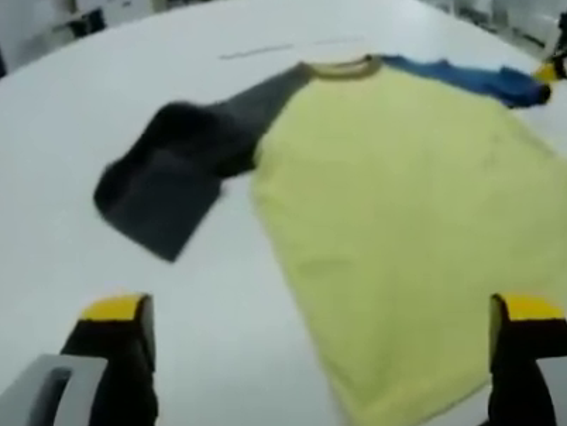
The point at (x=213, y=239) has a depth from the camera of nine inches.
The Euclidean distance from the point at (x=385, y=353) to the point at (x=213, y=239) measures six inches.
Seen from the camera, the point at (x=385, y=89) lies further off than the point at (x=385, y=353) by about seven inches.
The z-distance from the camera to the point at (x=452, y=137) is eleven inches.
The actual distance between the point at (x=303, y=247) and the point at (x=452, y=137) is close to eight inches.
